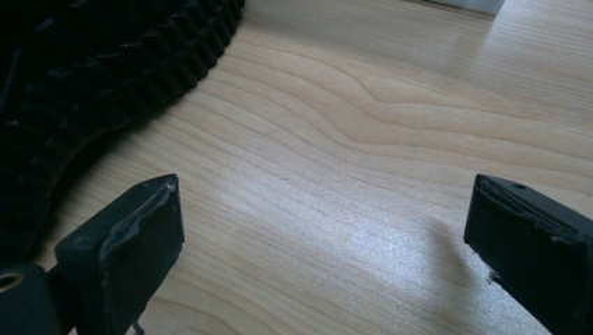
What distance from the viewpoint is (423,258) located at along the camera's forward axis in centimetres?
10.4

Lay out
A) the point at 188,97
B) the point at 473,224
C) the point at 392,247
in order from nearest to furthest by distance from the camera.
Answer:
the point at 473,224 < the point at 392,247 < the point at 188,97

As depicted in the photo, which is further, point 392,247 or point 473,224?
point 392,247

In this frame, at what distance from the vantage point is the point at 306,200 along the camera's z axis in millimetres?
119

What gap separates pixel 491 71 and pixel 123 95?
0.162 meters

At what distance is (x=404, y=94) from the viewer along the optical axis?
0.138m

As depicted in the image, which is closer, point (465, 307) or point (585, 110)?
point (465, 307)

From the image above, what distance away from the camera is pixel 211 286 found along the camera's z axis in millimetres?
107

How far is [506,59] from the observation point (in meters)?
0.142

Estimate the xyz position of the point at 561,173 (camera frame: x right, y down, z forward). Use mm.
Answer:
(100, 3, 114)

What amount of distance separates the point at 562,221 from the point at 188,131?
5.27 inches

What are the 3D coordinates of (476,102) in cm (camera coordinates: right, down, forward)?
(7.9, -2.8, 13.3)

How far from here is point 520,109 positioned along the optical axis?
0.129 m

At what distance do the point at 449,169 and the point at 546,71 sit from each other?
0.071 metres

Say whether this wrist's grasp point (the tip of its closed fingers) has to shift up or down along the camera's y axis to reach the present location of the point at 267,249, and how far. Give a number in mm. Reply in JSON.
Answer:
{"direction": "down", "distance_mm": 24}

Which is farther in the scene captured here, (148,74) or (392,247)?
(148,74)

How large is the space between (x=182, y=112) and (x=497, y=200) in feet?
0.431

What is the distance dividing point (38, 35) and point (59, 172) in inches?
1.90

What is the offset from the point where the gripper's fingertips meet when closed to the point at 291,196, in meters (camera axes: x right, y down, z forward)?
(-0.011, 0.005, 0.008)

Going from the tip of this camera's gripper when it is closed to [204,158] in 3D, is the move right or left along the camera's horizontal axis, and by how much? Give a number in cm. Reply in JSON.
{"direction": "left", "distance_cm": 4.9}

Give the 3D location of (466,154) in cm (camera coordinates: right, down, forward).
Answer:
(6.8, -0.5, 12.1)

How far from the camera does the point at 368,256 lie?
4.20 inches

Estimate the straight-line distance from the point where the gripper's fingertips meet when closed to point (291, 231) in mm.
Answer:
20

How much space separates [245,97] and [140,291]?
0.102 m

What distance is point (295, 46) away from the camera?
161mm

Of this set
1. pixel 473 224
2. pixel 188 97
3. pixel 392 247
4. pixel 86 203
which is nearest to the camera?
pixel 473 224

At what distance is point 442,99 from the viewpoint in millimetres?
135
